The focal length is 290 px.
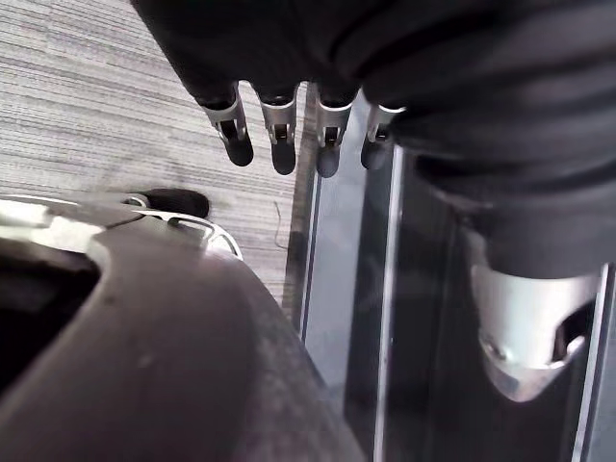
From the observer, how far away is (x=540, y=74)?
47 millimetres

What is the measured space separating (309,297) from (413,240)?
261 mm

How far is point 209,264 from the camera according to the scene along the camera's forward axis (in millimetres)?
130

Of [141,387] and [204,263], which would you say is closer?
[141,387]

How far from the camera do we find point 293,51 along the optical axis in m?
0.071

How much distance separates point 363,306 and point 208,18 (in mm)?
571

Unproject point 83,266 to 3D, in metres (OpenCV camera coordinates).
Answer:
(-0.120, 0.013, 0.150)

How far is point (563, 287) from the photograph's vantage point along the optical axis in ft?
0.229

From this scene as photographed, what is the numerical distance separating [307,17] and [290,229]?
1.947 ft

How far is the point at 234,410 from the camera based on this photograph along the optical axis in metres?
0.068

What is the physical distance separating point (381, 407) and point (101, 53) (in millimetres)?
852

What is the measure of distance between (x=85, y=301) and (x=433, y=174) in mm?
152

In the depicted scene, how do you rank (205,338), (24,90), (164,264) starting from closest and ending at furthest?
(205,338)
(164,264)
(24,90)

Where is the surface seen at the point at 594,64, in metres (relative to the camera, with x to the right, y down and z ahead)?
(0.044, -0.028, 0.045)

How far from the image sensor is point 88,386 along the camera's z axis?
2.79 inches

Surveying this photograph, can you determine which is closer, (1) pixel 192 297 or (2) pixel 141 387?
(2) pixel 141 387

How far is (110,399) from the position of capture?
6.8 cm

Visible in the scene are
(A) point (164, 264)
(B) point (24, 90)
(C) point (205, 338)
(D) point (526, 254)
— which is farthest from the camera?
(B) point (24, 90)

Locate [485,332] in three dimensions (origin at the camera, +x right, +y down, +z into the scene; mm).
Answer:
(52, 28, 90)

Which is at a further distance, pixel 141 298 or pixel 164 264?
pixel 164 264

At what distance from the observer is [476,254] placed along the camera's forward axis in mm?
77

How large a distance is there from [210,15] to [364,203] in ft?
1.714

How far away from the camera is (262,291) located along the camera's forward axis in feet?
0.405
